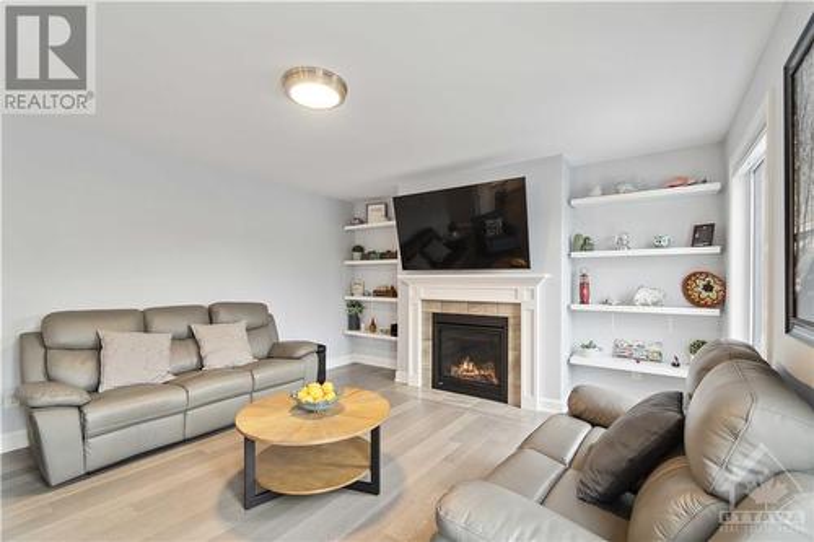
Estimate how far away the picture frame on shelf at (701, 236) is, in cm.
327.1
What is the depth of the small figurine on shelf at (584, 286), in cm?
379.7
